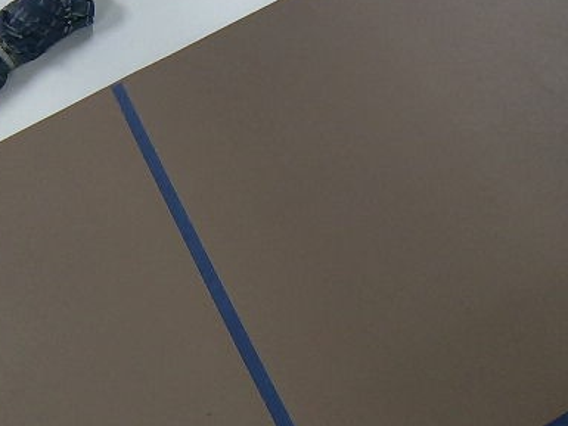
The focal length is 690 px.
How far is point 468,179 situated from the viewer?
475 mm

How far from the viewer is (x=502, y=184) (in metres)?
0.468

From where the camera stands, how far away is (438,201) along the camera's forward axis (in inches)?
18.57

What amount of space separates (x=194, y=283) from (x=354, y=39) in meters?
0.234

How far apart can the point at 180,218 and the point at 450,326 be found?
208 millimetres

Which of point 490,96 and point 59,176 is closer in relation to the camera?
point 490,96

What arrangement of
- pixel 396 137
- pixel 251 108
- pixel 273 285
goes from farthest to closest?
pixel 251 108 > pixel 396 137 > pixel 273 285

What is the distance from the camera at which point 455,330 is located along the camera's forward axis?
0.427 metres

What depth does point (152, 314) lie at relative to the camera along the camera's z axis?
0.475 metres

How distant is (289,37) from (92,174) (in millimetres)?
191

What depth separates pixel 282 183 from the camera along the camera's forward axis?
50.4 cm

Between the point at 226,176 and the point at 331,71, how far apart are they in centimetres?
11.9

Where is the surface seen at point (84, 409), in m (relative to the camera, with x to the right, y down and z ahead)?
(-0.129, 0.128, 0.453)

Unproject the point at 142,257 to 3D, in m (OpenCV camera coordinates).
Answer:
(-0.101, 0.032, 0.498)

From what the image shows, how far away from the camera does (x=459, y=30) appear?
0.536 m

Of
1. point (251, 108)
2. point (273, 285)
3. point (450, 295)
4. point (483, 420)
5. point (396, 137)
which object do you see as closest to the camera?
point (483, 420)

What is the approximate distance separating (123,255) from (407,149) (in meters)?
0.219

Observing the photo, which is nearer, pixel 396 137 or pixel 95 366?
pixel 95 366

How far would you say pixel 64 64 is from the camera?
73.6cm

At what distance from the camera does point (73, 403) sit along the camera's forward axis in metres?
0.456

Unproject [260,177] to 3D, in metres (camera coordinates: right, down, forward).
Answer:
(-0.017, -0.026, 0.509)

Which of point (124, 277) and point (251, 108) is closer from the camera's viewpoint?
point (124, 277)

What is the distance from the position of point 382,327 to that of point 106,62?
44.2 cm
